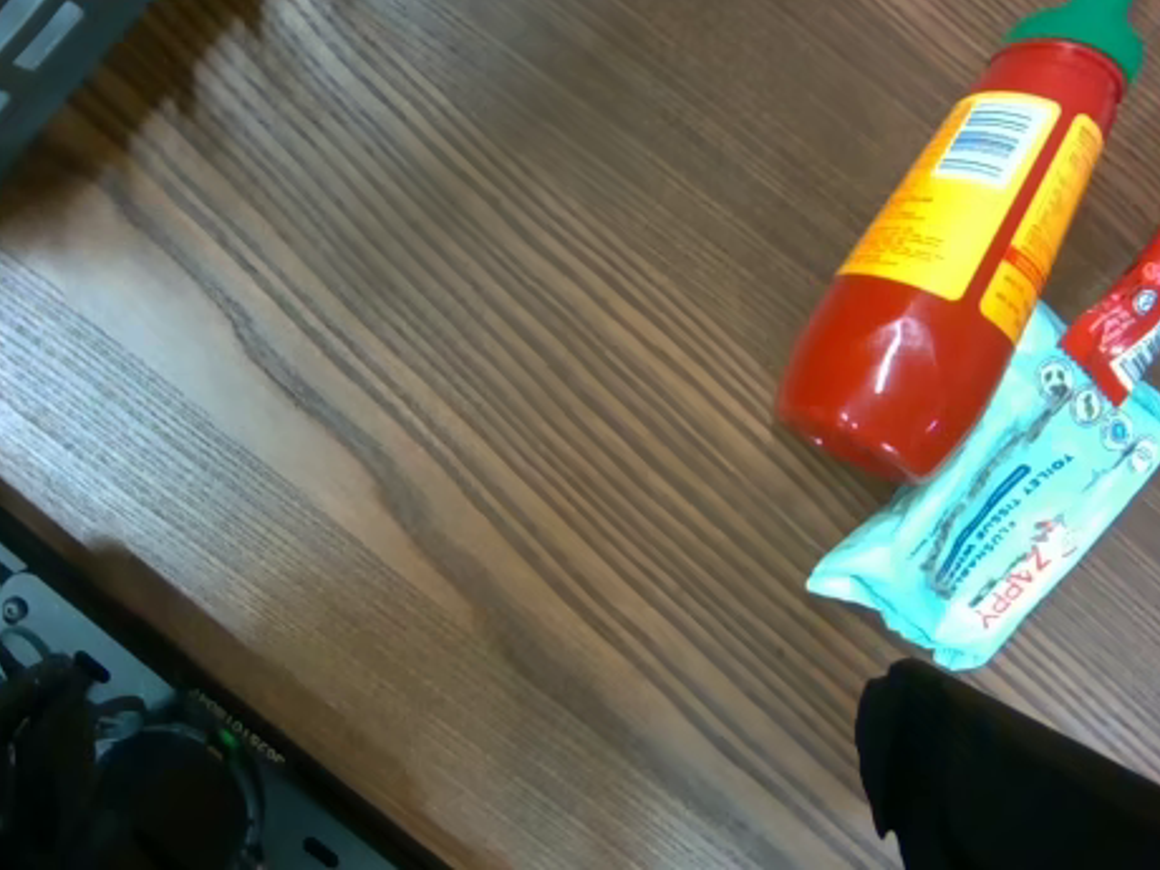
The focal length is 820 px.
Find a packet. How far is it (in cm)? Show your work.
Position in the image: (954, 558)
Opposite edges: (895, 630), (1099, 389)
Apparent size = √((1099 - 895)² + (630 - 389)²) = 316 px
Real size ≈ 10.5 cm
Distance = focal length × real size / apparent size = 820 × 10.5 / 316 = 27.2 cm
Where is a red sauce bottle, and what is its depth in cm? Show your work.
Position in the image: (909, 339)
Opposite edges: (916, 167), (1057, 251)
Apparent size = √((1057 - 916)² + (251 - 167)²) = 164 px
Real size ≈ 4.9 cm
Distance = focal length × real size / apparent size = 820 × 4.9 / 164 = 24.5 cm
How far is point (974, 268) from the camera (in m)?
0.243
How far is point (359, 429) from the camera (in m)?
0.317
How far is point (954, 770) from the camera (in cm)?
8.3
